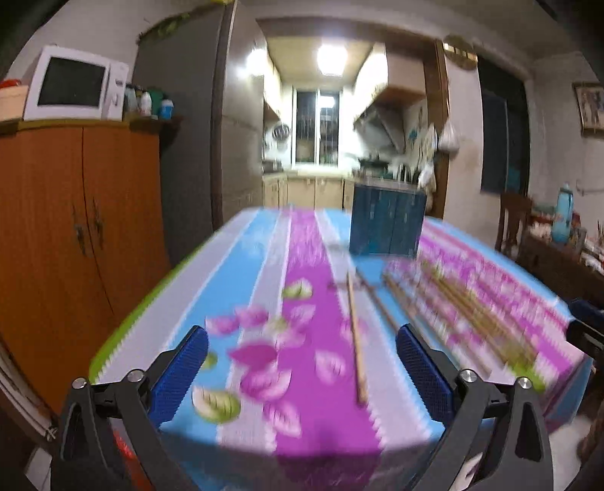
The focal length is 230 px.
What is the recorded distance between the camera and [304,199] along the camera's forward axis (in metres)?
3.27

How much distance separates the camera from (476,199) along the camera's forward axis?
146.7 centimetres

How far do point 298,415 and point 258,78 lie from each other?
1479mm

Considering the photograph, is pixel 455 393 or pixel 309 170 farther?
pixel 309 170

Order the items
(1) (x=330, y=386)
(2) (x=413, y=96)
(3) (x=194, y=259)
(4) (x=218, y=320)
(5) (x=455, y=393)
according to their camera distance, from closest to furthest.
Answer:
(5) (x=455, y=393), (1) (x=330, y=386), (4) (x=218, y=320), (3) (x=194, y=259), (2) (x=413, y=96)

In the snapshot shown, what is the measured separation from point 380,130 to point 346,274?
8.565 feet

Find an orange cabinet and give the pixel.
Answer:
[74, 226]

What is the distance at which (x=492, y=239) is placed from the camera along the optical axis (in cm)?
156.4

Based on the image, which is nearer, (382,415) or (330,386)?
(382,415)

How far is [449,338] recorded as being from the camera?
0.713 ft

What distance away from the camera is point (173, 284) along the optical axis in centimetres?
31.8

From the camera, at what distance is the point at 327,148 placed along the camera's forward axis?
358.4cm

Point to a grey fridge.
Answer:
(195, 132)

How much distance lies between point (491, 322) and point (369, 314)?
18.6 centimetres

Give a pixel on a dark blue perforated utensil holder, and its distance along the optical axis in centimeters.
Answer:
(387, 221), 41.1 centimeters

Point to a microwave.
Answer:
(74, 88)

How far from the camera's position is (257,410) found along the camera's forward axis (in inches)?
5.72

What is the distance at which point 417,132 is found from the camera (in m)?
1.83

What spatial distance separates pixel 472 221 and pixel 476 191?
0.812ft

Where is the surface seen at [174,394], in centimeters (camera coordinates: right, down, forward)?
(-4.9, 5.6, 6.6)

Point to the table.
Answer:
[263,273]

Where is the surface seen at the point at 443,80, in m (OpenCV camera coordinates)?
(1.054, -1.256, 1.183)

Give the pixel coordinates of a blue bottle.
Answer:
(561,217)
